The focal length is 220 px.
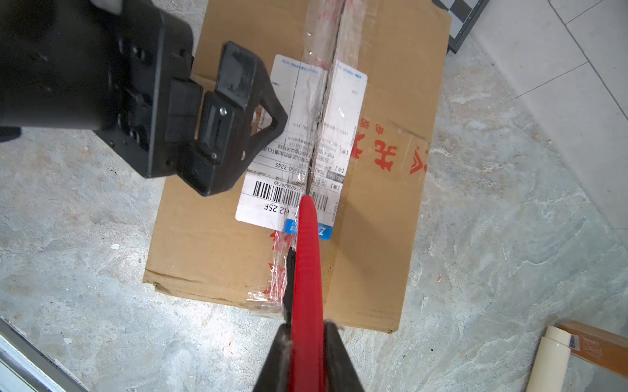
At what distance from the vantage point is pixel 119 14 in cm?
8.8

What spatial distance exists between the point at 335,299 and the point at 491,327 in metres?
0.345

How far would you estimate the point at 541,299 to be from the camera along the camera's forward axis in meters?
0.370

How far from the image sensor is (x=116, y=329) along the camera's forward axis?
264 millimetres

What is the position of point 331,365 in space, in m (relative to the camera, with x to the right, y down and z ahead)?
(0.009, 0.043, 0.067)

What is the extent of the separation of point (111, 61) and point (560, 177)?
60.2 centimetres

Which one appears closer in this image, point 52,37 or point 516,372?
point 52,37

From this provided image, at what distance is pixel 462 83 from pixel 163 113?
43.8 centimetres

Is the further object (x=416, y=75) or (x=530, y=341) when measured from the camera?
(x=530, y=341)

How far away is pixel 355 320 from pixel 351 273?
0.120ft

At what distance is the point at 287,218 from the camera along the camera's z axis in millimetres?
169

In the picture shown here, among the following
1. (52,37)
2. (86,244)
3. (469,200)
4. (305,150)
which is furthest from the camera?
(469,200)

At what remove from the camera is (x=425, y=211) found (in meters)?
0.337

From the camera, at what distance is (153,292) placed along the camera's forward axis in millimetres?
271

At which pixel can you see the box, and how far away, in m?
(370, 210), 0.181 m

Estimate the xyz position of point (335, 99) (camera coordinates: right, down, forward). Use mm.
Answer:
(26, -83, 173)

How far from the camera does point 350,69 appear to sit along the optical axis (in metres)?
0.175

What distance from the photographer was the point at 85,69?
8.4 cm

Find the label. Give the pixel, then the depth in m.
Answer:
(268, 206), 0.167 m
